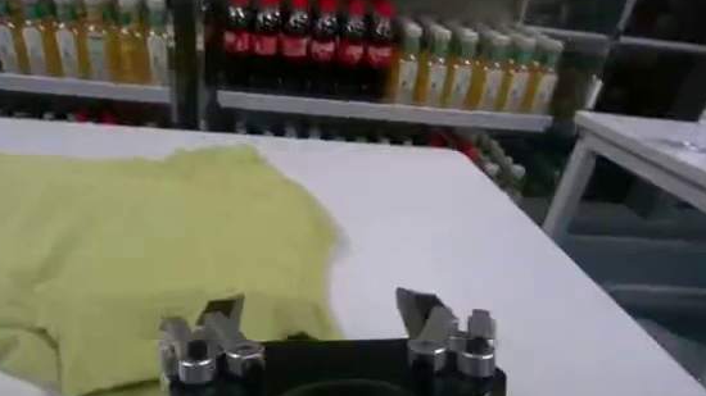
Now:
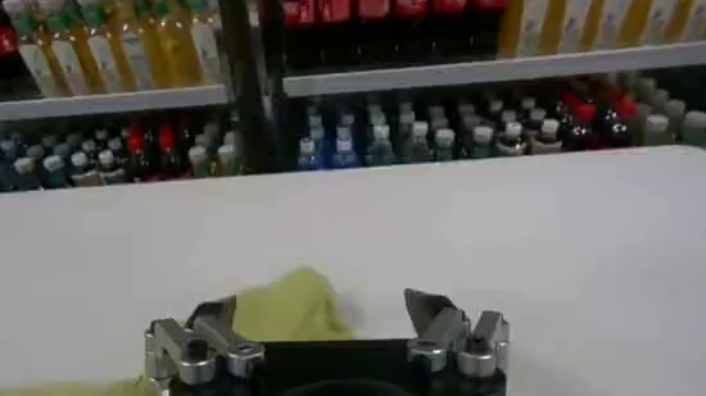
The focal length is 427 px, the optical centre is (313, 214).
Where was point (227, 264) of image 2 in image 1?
[158, 167]
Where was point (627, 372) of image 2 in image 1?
[359, 222]
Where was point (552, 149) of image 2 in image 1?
hidden
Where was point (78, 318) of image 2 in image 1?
[59, 179]
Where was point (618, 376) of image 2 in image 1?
[354, 222]
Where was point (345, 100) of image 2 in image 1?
[266, 119]
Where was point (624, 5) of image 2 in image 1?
[467, 80]
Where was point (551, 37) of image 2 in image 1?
[419, 94]
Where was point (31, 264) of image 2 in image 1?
[21, 154]
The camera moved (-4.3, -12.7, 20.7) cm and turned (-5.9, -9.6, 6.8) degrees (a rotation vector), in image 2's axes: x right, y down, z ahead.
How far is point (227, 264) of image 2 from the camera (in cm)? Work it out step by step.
Match in image 1: (158, 167)
Lens distortion: small
With the camera's turn undone = (158, 167) rotated by (5.9, 9.6, -6.8) degrees = (227, 139)
Parallax in y = 139 - 264 = -125 px
Pixels from centre = 139 - 214 = -75 px
Depth = (focal length * move down - pixels from centre * move ahead) / parallax = (427 * (-12.7) - (-75) * 20.7) / (-125) = (-5422.9 - (-1552.5)) / (-125) = -3870.4 / (-125) = 31.0 cm
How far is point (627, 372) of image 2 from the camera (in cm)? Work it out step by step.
Match in image 1: (359, 222)
Lens distortion: small
With the camera's turn undone = (359, 222) rotated by (5.9, 9.6, -6.8) degrees = (432, 167)
Parallax in y = 167 - 372 = -205 px
Pixels from centre = 167 - 214 = -47 px
Depth = (focal length * move down - pixels from centre * move ahead) / parallax = (427 * (-12.7) - (-47) * 20.7) / (-205) = (-5422.9 - (-972.9)) / (-205) = -4450 / (-205) = 21.7 cm
